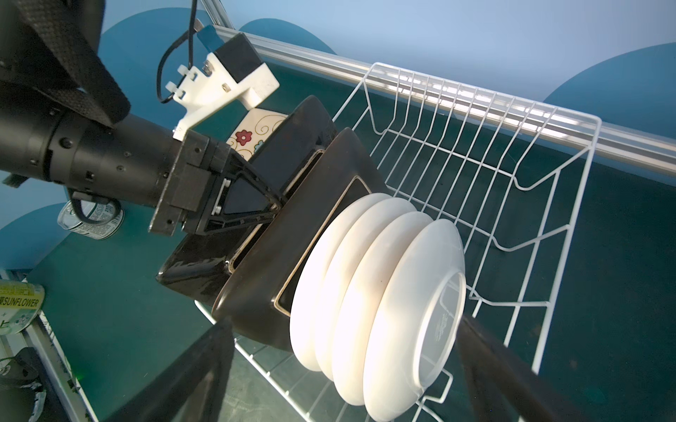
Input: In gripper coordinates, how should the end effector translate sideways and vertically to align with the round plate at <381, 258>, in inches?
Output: right 1.5, down 2.1
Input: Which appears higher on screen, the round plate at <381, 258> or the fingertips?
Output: the round plate at <381, 258>
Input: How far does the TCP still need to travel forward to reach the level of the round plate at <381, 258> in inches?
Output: 3.8
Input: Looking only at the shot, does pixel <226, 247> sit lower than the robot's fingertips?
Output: no
